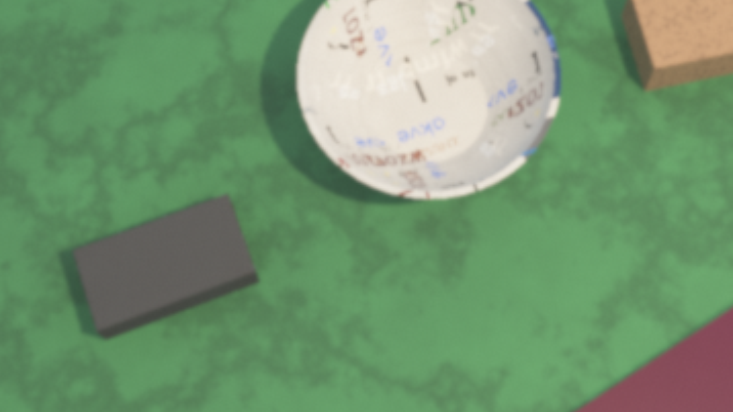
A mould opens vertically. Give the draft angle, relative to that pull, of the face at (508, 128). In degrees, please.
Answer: approximately 39°
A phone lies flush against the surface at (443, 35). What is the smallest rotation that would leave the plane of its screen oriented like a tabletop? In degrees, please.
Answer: approximately 48°
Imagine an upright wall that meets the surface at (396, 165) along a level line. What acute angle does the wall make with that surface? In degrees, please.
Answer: approximately 41°
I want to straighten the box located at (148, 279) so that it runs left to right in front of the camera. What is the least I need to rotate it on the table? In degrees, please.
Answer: approximately 21°
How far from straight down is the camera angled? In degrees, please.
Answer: approximately 18°
